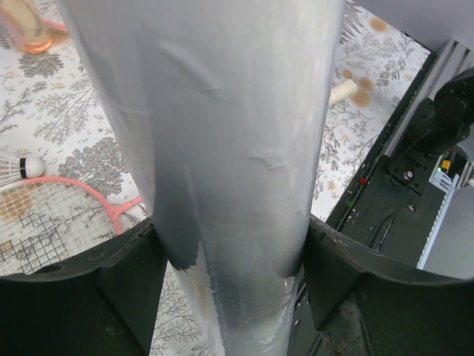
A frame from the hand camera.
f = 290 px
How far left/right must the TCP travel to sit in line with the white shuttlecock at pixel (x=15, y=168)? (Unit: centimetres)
27.3 to the left
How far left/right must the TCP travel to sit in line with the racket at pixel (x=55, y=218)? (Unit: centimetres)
23.1 to the left
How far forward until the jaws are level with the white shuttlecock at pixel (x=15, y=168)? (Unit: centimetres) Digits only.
15.6
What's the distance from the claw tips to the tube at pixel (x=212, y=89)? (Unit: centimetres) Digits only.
9.8
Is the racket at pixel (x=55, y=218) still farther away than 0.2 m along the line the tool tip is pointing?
no
